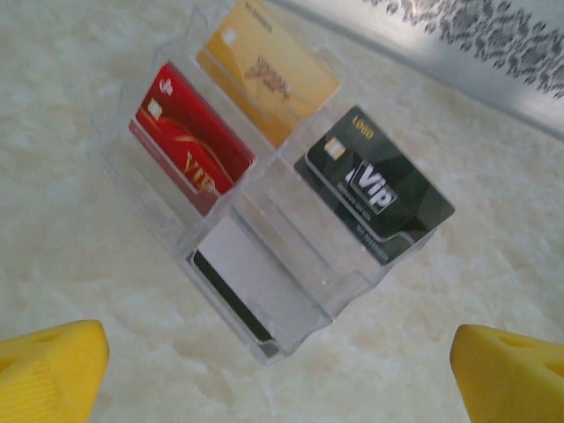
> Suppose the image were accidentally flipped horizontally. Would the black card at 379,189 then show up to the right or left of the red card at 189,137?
left
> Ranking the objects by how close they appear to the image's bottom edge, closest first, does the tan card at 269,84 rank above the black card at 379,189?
no
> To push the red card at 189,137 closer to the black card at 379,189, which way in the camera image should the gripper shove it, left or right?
right
